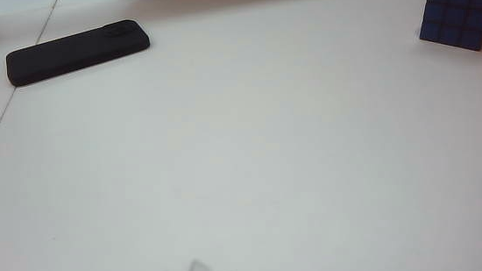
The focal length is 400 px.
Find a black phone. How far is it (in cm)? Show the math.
Location: (43, 61)
Edges: (7, 71), (143, 31)
Span in the image = sqrt((143 - 7)**2 + (71 - 31)**2) = 142 px
Actual span ~ 16.0 cm
Depth = focal length * actual span / span in the image = 400 * 16.0 / 142 = 45.1 cm
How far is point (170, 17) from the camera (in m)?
0.542
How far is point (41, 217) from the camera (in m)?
0.283
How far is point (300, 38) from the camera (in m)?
0.448
